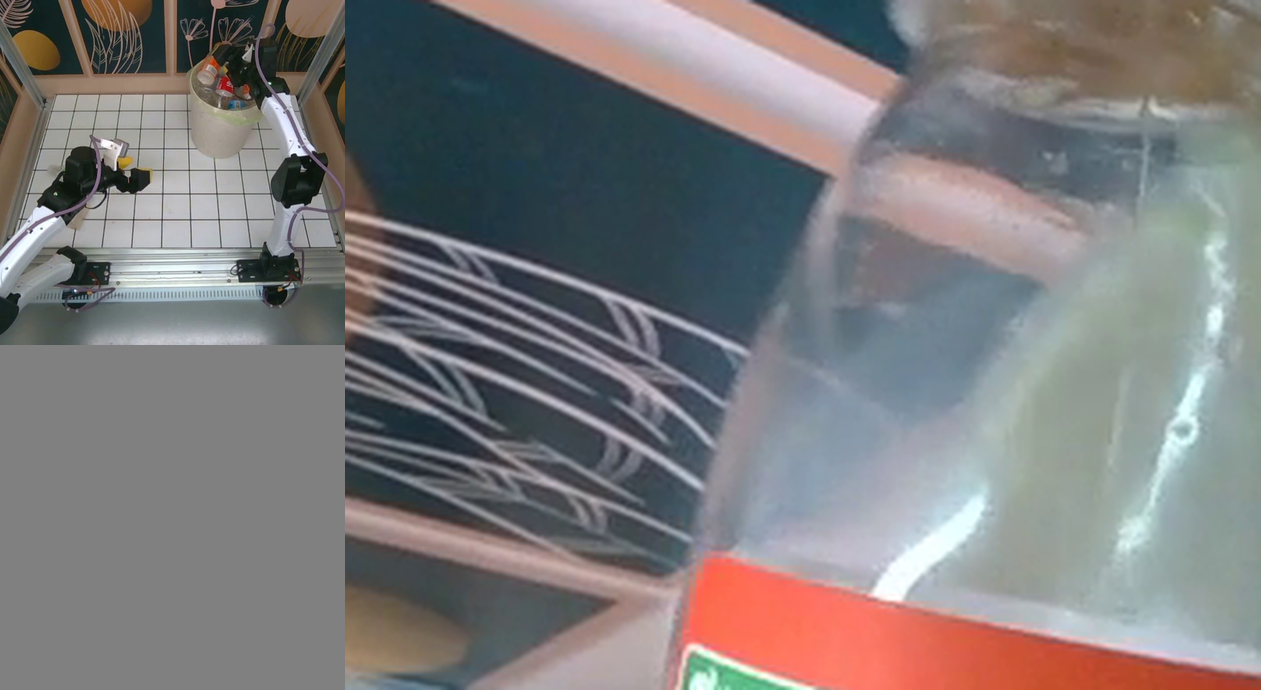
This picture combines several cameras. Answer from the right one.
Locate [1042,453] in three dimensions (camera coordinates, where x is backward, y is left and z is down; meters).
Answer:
(-0.112, -0.019, 0.009)

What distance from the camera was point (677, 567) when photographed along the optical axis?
2.092 ft

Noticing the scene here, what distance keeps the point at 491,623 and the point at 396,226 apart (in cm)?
36.9

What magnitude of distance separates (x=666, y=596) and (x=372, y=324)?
0.26 metres

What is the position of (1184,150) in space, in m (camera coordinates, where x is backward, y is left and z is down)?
(-0.121, -0.033, -0.017)

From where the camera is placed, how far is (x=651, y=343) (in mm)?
459

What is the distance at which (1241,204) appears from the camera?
0.399ft

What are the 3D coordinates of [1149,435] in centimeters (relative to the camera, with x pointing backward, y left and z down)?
(-11.3, -2.8, 0.7)

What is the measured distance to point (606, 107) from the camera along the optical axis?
35.4 cm

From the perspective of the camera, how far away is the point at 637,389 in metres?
0.49

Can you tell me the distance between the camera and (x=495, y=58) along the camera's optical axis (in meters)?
0.34

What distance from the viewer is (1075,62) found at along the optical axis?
12.1 centimetres

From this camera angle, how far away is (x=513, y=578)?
662 mm

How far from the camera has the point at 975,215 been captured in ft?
0.40
